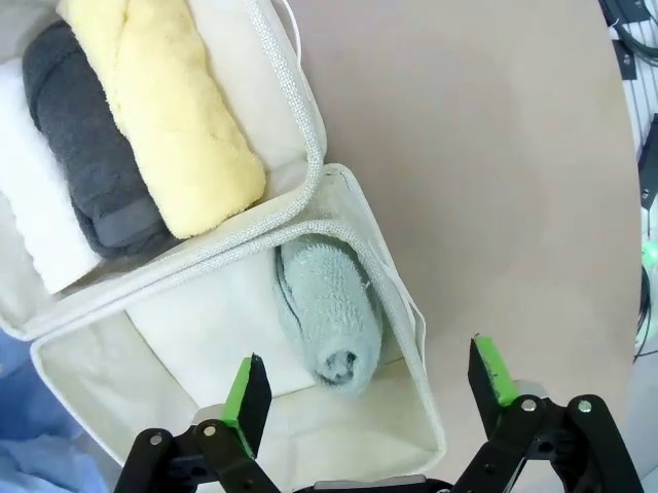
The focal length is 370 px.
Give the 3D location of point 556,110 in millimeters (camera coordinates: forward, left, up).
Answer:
(273, -206, 125)

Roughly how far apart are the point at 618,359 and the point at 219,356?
0.517 metres

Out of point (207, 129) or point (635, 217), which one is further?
point (635, 217)

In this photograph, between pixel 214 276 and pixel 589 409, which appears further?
pixel 214 276

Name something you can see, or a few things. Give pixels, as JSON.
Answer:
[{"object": "pale grey-green cone towel", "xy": [330, 314]}]

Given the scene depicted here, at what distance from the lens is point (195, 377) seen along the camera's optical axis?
1.269 ft

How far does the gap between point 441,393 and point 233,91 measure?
1.245ft

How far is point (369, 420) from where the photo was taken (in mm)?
315

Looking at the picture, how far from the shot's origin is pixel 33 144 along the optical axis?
222 millimetres

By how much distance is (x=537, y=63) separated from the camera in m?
0.258

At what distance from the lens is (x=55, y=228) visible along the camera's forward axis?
240 millimetres

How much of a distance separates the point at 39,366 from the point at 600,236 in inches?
21.15

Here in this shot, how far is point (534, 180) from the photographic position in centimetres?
29.9

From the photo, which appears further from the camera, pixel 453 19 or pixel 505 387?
pixel 453 19

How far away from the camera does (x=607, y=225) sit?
0.312 m

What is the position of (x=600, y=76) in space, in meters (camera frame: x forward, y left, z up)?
(0.255, -0.259, 0.164)

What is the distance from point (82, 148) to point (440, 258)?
310 millimetres

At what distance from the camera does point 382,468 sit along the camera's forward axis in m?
0.262
